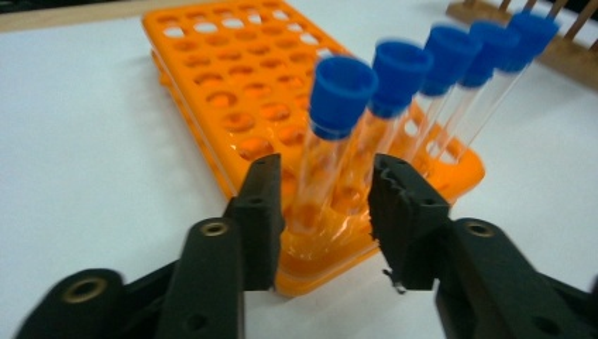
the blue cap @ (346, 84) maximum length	0.9 inches
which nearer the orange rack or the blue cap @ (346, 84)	the blue cap
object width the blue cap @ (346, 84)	0.5 inches
